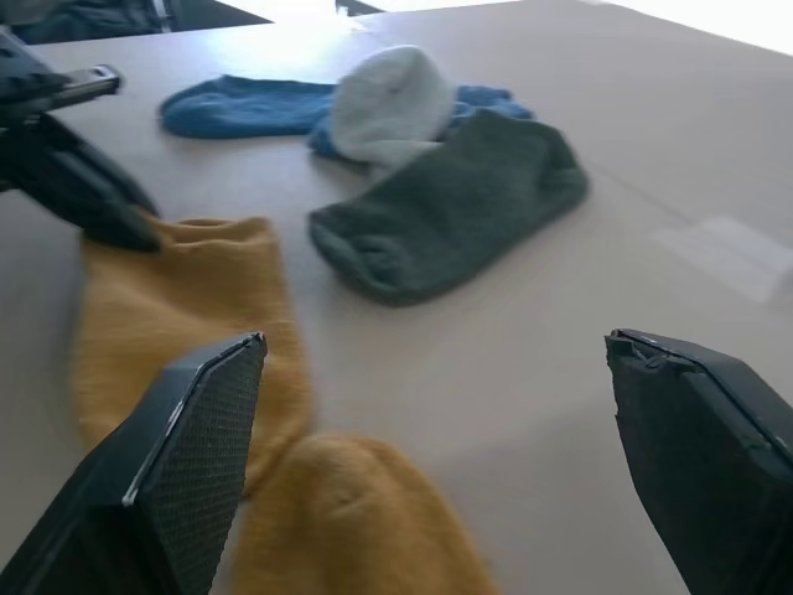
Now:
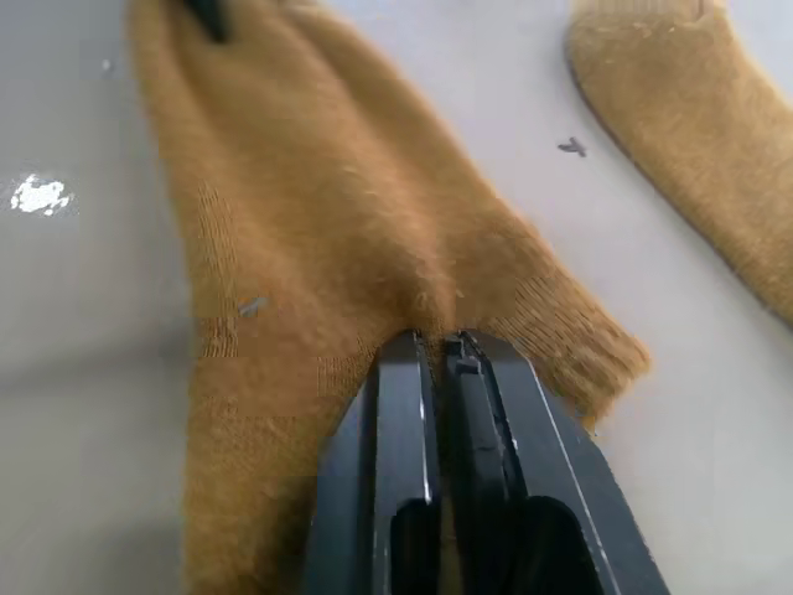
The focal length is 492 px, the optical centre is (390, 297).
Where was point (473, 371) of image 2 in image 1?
on the gripper
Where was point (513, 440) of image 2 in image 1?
on the gripper
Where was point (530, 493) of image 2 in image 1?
on the gripper
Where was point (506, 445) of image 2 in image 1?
on the gripper
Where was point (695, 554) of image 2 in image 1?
out of view
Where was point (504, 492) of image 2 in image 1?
on the gripper
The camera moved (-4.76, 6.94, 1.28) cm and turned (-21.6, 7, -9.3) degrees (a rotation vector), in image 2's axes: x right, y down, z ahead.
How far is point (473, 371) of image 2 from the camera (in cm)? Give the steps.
Same point in image 1: it moves with the camera, so can't triangulate
Depth ≈ 7.9 cm
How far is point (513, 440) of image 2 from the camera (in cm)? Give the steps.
Same point in image 1: it moves with the camera, so can't triangulate
Depth ≈ 6.4 cm
